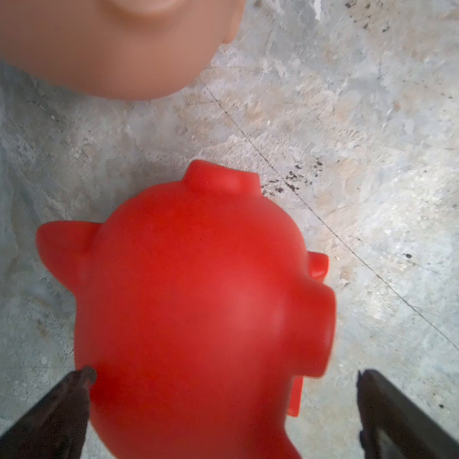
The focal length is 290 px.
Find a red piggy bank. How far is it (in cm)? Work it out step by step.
Pixel: (206, 321)
Edges: (78, 367), (330, 289)
Size in the image = √((330 - 78)² + (367 - 289)²) = 264 px
Real size ≈ 8.7 cm
Distance = focal length × real size / size in the image = 290 × 8.7 / 264 = 9.6 cm
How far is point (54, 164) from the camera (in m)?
0.191
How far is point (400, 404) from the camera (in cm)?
7.5
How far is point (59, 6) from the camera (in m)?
0.091
